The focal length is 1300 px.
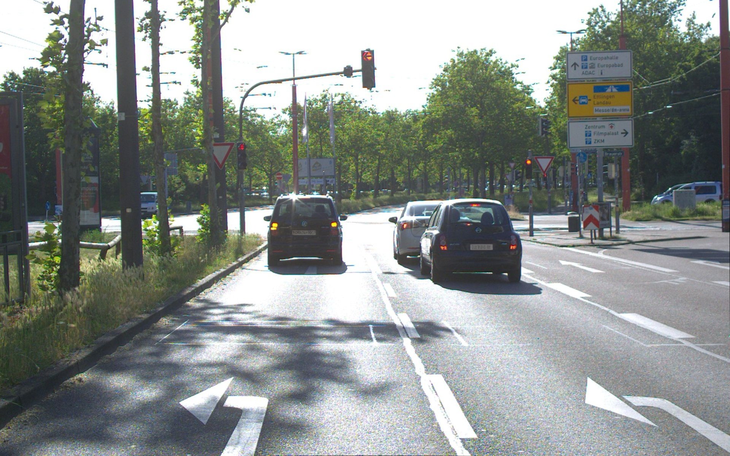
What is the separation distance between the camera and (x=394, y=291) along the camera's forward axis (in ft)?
71.6

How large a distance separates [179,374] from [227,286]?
1146cm

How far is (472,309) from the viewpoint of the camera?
18.3 m

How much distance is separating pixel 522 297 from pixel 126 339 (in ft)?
29.2

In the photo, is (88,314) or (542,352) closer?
(88,314)

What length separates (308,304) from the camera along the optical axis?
62.0 ft

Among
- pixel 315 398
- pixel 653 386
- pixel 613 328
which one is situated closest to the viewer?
pixel 315 398

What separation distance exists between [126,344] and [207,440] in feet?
15.8

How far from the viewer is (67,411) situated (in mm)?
9443

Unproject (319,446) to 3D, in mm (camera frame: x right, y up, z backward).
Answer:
(-272, -1396, -8198)

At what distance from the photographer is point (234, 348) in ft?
44.2

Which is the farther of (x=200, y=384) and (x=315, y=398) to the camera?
(x=200, y=384)

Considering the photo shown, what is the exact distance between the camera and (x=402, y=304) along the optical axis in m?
19.0

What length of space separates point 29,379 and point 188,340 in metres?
4.36

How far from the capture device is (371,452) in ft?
26.3

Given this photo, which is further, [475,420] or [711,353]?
[711,353]

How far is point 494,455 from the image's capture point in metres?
7.94

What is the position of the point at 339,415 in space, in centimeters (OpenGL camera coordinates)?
(-17, -137, -937)

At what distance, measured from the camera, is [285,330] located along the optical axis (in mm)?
15327

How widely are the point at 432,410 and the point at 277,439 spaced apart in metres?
1.76

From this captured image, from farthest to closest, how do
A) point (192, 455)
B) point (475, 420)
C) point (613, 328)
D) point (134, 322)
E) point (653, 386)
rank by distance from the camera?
point (613, 328) → point (134, 322) → point (653, 386) → point (475, 420) → point (192, 455)

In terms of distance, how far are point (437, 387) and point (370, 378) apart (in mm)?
760

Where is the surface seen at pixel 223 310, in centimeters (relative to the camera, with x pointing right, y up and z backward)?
(-193, -120, -1805)
